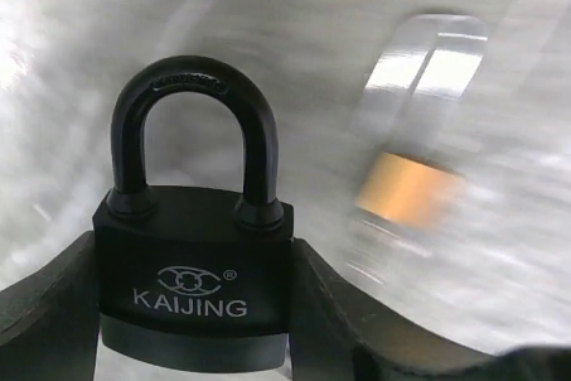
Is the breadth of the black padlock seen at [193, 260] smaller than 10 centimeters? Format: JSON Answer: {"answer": true}
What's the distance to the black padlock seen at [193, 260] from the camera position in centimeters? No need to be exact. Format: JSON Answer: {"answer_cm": 13}
